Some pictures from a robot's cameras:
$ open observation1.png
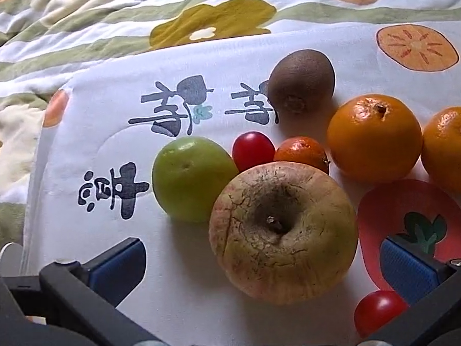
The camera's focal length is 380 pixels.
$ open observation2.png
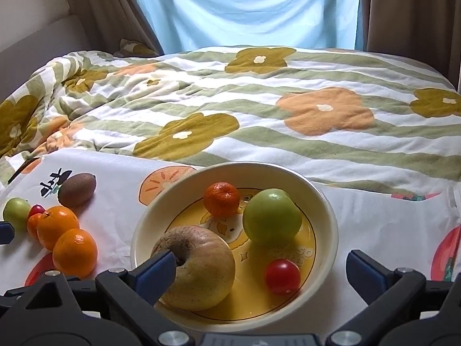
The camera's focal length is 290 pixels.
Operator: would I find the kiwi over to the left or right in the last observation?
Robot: Left.
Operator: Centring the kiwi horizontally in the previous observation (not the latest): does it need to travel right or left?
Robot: Left.
